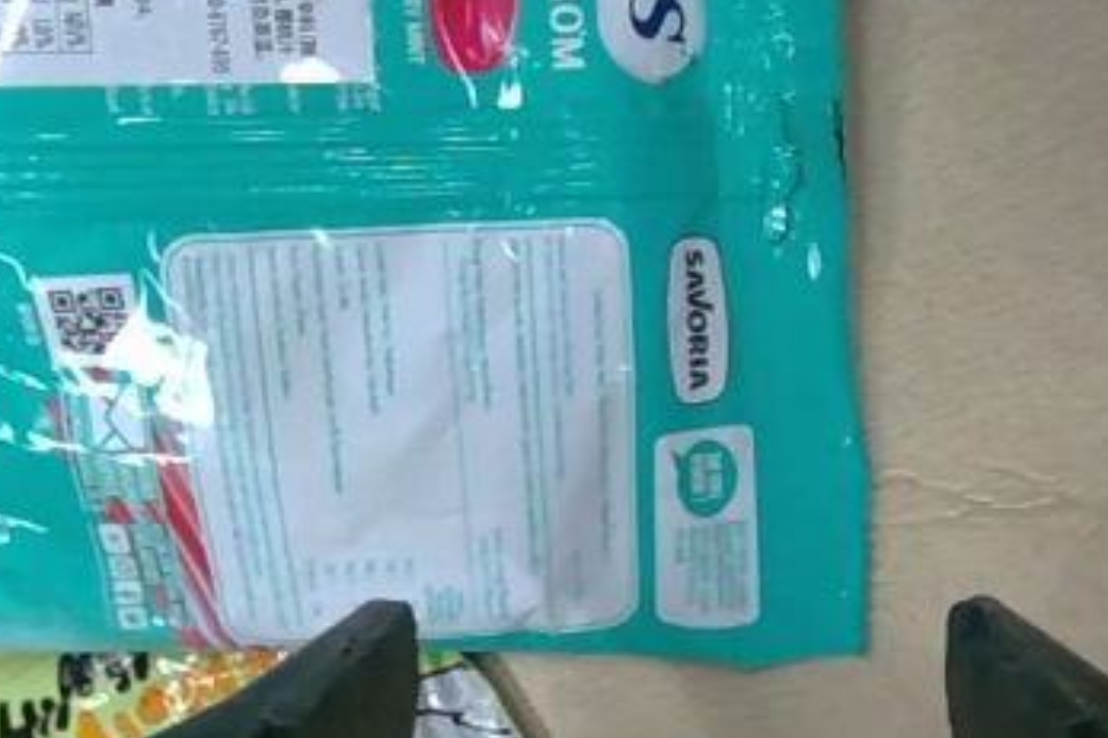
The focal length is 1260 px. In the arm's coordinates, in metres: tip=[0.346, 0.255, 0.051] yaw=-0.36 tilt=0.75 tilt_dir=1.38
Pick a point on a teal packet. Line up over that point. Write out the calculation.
Teal packet: pixel (288, 186)
Where the gripper would land: (712, 571)
Gap right in the picture: about -0.048 m
Gap up in the picture: about 0.051 m
Picture right, in the arm's axes = (cos(yaw), sin(yaw)) = (cos(-0.36), sin(-0.36)) = (0.936, -0.352)
Picture up, in the arm's axes = (-sin(yaw), cos(yaw)) = (0.352, 0.936)
Move = gap right * picture right + gap up * picture up = -0.048 * (0.936, -0.352) + 0.051 * (0.352, 0.936) = (-0.027, 0.065) m
Target = tip + move = (0.346, 0.255) + (-0.027, 0.065) = (0.319, 0.320) m
Distance to move = sqrt((-0.027)^2 + 0.065^2) = 0.070 m
Lined up before the move (within 0.02 m)? 0.070 >= 0.02, so no
